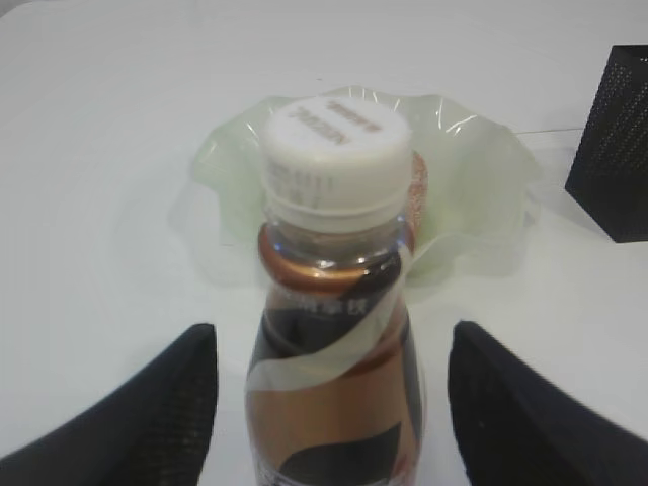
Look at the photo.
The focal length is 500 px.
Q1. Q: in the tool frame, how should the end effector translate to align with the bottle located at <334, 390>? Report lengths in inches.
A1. right 0.0 inches and down 0.4 inches

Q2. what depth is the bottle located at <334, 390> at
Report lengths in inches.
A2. around 4.9 inches

